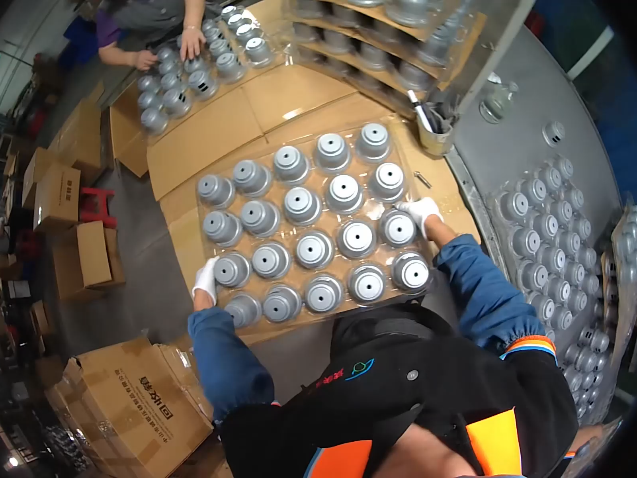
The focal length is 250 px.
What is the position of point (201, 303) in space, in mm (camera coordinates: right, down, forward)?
(-254, 142, 481)

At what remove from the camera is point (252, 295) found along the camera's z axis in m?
0.598

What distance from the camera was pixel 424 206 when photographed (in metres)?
0.485

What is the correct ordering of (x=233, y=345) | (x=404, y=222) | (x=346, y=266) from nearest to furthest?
(x=233, y=345)
(x=404, y=222)
(x=346, y=266)

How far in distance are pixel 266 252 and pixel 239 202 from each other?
7.49 inches

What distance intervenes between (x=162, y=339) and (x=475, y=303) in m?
1.797

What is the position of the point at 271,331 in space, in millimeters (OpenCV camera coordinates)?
(-118, 238, 590)

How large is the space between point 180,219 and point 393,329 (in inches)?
24.65

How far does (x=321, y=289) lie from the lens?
0.515 m

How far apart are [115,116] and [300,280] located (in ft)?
5.534

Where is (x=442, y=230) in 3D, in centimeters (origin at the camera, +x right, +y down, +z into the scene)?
(24.0, -1.6, 42.9)

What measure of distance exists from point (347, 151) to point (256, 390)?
0.539 m

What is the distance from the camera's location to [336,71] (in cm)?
57.3

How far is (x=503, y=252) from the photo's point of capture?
53.2 cm

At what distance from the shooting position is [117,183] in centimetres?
153.5

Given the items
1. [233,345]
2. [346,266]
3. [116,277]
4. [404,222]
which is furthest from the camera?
[116,277]

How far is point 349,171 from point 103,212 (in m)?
2.031

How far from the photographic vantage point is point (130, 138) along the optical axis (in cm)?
113.0

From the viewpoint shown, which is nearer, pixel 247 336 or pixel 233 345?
pixel 233 345

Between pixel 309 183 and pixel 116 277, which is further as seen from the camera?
pixel 116 277

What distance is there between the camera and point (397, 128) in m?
0.573

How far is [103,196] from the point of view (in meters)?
1.424
